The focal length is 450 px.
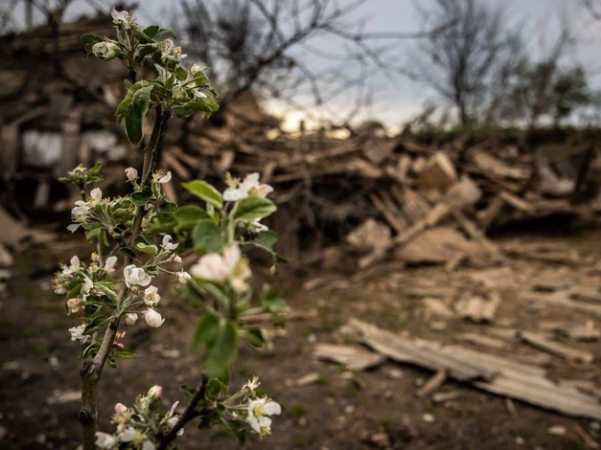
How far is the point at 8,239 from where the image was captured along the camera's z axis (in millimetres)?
8529

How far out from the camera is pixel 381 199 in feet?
30.3

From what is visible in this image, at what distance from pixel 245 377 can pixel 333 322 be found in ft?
5.79

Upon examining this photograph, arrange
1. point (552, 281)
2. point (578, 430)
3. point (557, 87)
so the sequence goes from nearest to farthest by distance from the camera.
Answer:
point (578, 430), point (552, 281), point (557, 87)

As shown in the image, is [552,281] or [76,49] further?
[76,49]

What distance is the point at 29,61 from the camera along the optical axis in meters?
8.77

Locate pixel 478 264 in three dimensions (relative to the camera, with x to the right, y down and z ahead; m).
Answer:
(3.24, 0.72, 8.04)

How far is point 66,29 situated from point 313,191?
6.95 m

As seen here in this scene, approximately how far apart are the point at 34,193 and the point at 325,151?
6.36 metres

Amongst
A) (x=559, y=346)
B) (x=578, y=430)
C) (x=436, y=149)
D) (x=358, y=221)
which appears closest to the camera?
(x=578, y=430)

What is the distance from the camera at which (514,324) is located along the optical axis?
570 centimetres

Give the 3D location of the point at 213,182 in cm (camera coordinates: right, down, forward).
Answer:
(-152, -75, 801)

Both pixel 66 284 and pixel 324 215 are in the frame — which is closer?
pixel 66 284

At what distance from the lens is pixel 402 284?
7219 mm

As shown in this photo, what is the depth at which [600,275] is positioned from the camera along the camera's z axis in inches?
288

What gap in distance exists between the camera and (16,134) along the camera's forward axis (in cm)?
980

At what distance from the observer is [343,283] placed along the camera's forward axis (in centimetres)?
721

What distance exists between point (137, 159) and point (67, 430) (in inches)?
209

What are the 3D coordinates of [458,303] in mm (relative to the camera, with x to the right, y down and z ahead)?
(2262, 1114, 6351)

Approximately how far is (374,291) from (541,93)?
23.4 m

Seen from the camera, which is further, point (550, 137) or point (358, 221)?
point (550, 137)

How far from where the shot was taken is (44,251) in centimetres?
834

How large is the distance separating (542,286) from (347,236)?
132 inches
